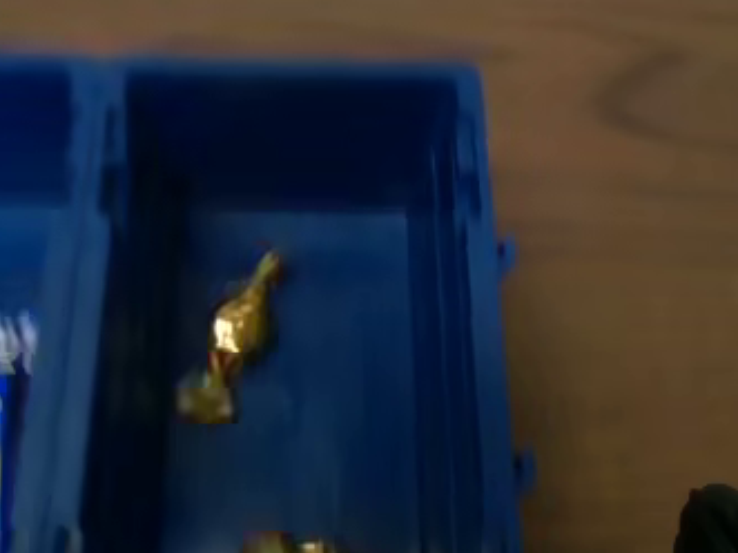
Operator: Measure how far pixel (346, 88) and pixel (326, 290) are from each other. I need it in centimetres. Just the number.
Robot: 8.0
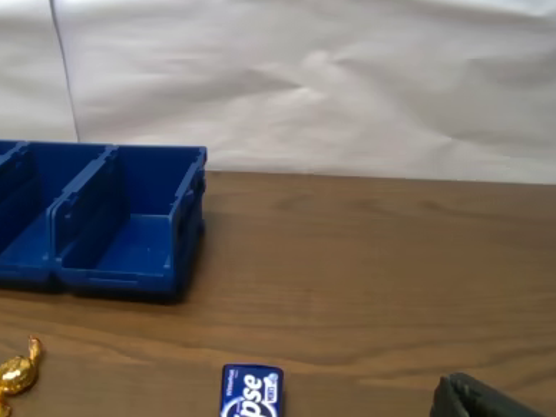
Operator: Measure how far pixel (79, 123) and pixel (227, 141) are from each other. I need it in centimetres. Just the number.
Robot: 19.8
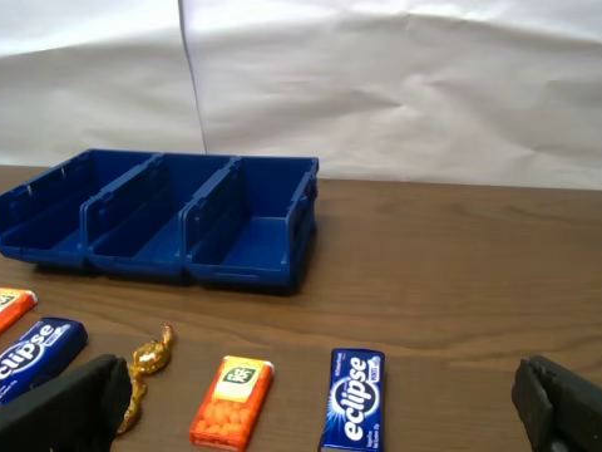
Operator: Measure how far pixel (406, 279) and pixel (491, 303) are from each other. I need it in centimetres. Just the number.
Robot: 8.0
